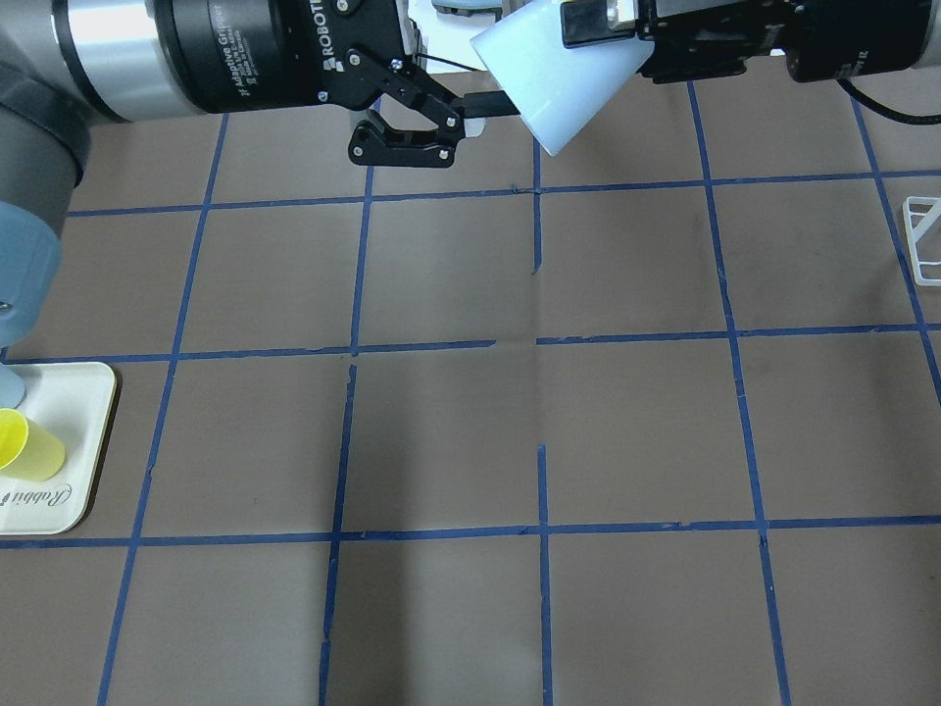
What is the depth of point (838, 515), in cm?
77.4
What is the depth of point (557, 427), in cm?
83.5
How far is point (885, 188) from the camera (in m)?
0.947
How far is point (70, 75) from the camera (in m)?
0.331
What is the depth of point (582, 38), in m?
0.356
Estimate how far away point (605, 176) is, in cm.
98.8
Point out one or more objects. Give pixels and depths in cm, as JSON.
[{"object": "yellow plastic cup", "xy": [7, 443], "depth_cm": 82.7}, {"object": "cream serving tray", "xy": [74, 401], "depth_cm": 87.9}]
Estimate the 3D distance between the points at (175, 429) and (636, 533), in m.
0.583
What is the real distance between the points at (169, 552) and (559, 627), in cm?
46.1
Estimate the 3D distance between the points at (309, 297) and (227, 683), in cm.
47.5
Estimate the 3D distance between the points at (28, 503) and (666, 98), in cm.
101.5
